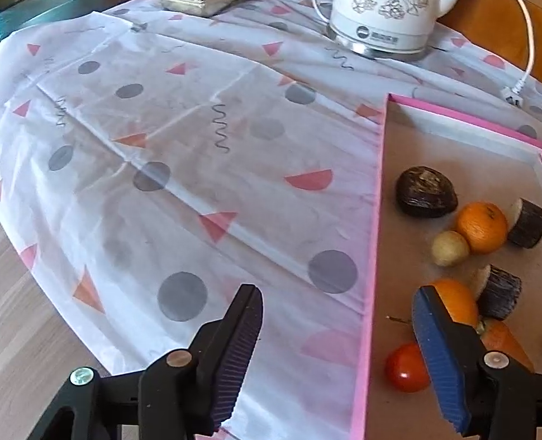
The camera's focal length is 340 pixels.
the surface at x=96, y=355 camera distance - 0.198 m
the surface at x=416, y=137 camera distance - 0.294 m
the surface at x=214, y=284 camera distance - 0.202 m
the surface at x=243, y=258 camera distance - 0.213 m
